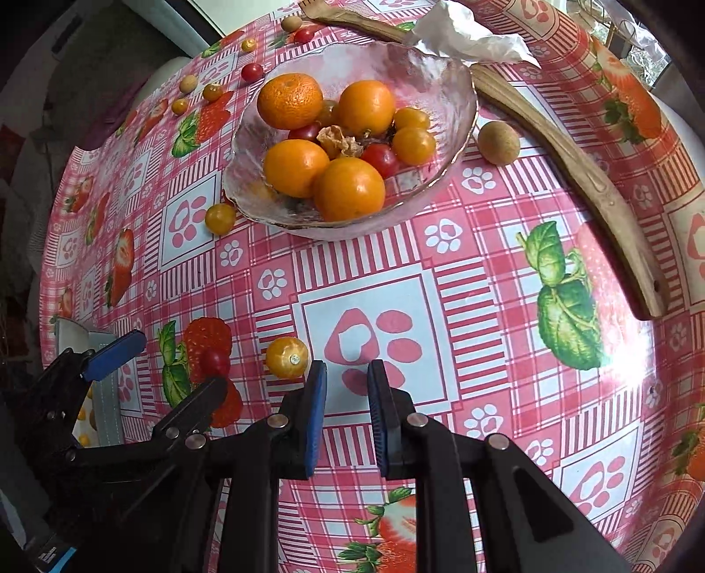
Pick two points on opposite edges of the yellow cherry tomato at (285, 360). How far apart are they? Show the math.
Actual size ≈ 2.2 cm
Edges: (277, 377), (297, 338)
Size in pixels = √((297 − 277)² + (377 − 338)²) = 44 px
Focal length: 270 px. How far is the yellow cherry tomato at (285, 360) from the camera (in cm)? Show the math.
Distance from the camera = focal length × actual size ÷ size in pixels = 270 × 2.2 ÷ 44 = 13.5 cm
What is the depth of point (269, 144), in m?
0.145
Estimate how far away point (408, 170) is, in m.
0.136
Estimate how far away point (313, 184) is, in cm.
12.7
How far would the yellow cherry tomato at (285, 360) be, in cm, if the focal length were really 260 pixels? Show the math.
Distance from the camera = focal length × actual size ÷ size in pixels = 260 × 2.2 ÷ 44 = 13.0 cm
